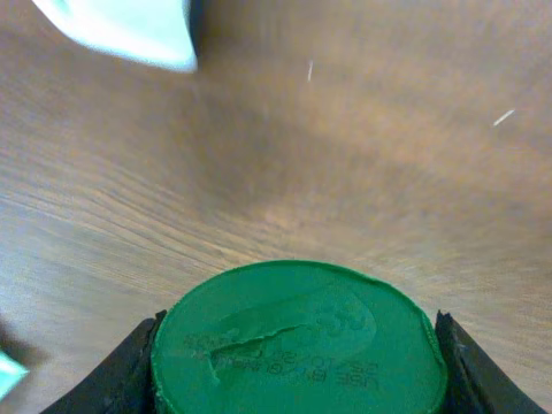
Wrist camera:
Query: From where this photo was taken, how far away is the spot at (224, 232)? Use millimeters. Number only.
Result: 225
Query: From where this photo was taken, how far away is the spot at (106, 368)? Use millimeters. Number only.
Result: 65
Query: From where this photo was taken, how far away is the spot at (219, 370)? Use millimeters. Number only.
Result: 68
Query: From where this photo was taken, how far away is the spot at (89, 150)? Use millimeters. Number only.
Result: 226
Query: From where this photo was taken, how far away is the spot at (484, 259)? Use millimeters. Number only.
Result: 221
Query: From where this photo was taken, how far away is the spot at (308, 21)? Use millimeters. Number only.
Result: 221
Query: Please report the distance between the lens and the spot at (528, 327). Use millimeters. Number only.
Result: 221
